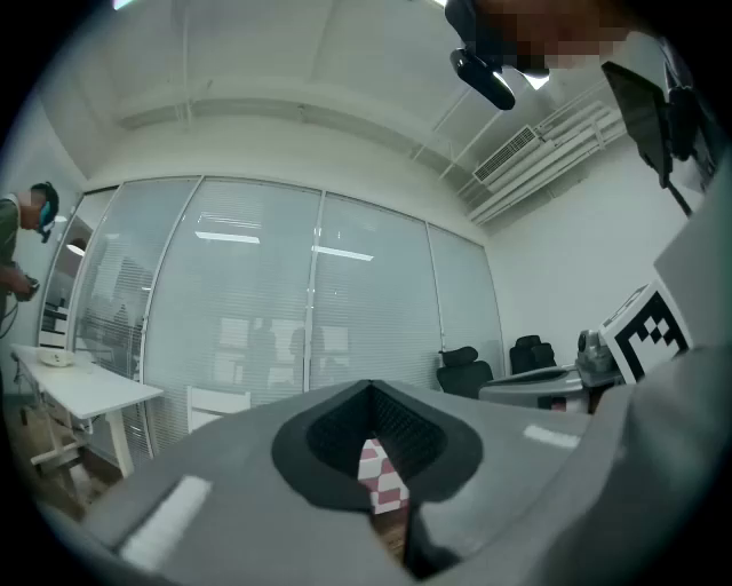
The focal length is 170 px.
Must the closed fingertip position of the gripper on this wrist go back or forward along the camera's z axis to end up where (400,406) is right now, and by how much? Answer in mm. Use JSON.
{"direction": "back", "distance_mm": 28}

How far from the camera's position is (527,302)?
1.621 meters

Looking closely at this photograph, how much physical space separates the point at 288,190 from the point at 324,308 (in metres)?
1.023

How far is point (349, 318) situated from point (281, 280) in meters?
0.504

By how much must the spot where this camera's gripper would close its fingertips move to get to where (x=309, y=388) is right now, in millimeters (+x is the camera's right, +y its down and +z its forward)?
(-356, 507, 824)

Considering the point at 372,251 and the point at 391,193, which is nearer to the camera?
the point at 372,251

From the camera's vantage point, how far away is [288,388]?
880 mm

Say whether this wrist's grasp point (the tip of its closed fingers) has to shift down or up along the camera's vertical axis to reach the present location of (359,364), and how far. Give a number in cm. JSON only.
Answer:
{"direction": "down", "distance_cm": 40.3}

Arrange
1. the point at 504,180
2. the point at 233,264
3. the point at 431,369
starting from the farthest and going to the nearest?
1. the point at 504,180
2. the point at 431,369
3. the point at 233,264

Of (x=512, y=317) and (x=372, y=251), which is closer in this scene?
(x=372, y=251)

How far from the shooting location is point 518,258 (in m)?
1.773

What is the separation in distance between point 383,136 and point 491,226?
1978 mm

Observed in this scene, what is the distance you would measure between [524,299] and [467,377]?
4.626 ft

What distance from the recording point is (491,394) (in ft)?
0.430

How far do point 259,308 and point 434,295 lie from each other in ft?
4.461

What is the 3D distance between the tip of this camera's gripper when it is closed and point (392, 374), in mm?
1173

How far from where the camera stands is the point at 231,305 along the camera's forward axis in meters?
0.873

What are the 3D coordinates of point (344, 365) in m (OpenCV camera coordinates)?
(-0.145, 0.451, 1.053)

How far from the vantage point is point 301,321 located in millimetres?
1018

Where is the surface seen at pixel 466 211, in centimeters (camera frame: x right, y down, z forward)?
(143.8, -123.1, 218.2)

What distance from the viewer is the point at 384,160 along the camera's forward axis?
180.0cm

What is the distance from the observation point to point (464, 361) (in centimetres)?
118.1

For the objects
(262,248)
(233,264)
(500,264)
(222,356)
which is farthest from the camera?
(500,264)

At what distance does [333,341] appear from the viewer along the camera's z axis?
1.068 metres

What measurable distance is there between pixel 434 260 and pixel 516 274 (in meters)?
1.256

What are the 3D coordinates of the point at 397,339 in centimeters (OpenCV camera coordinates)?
(22.0, 32.6, 124.0)

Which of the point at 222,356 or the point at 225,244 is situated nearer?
the point at 222,356
